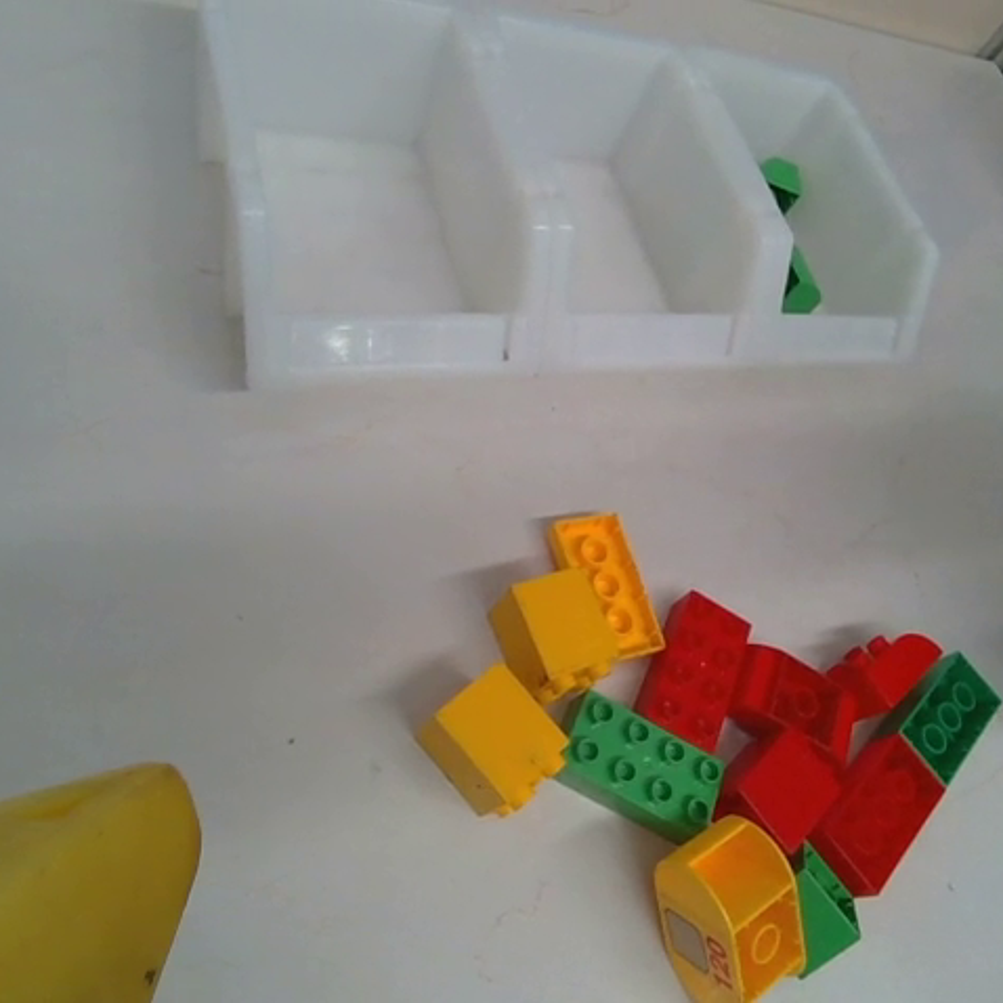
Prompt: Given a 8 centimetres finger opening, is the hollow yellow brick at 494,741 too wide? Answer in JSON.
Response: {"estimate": false}

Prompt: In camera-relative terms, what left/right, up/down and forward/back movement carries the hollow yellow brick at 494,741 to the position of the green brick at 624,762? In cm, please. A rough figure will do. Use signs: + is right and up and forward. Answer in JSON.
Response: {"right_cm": 5, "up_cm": -2, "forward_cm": 3}

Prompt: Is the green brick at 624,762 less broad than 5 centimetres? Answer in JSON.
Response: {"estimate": true}

